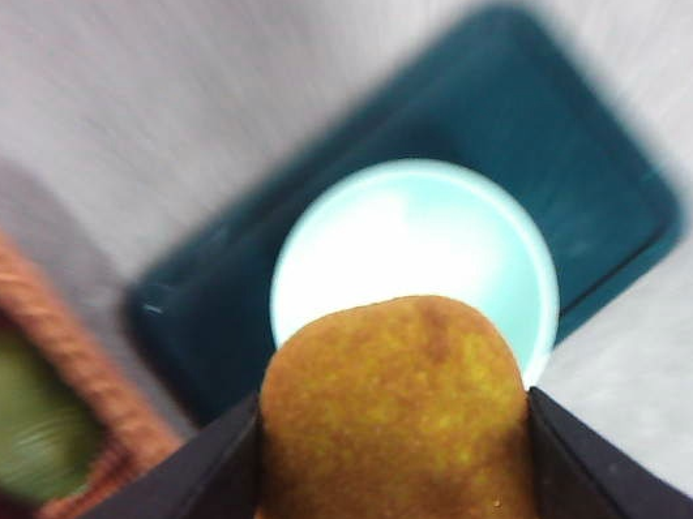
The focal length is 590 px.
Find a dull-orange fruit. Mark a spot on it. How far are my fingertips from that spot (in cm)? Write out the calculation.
Where the fingertips would meet: at (402, 407), depth: about 12.3 cm
Dull-orange fruit: at (397, 467), depth: about 10.0 cm
Forward = object depth - fingertip depth = 10.0 - 12.3 = -2.3 cm
Right of the fingertips: about -0.1 cm
Down from the fingertips: about 0.5 cm
Distance = sqrt(forward^2 + right^2 + down^2) = sqrt((-2.3)^2 + (-0.1)^2 + 0.5^2) = 2.4 cm
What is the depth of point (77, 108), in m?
0.30
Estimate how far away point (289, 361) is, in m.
0.11
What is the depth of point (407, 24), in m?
0.30
